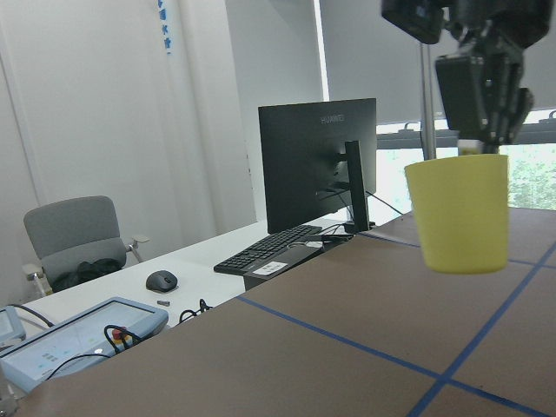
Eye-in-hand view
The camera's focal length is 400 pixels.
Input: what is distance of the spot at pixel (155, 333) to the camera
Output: The depth of the spot at pixel (155, 333) is 82.7 cm.
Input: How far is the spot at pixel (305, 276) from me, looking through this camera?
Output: The spot at pixel (305, 276) appears at a camera distance of 80.2 cm.
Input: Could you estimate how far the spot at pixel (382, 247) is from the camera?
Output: The distance between the lens and the spot at pixel (382, 247) is 90.6 cm.
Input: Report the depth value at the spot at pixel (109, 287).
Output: The camera sees the spot at pixel (109, 287) at a depth of 111.9 cm.
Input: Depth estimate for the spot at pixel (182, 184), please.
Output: The camera is separated from the spot at pixel (182, 184) by 256.6 cm.
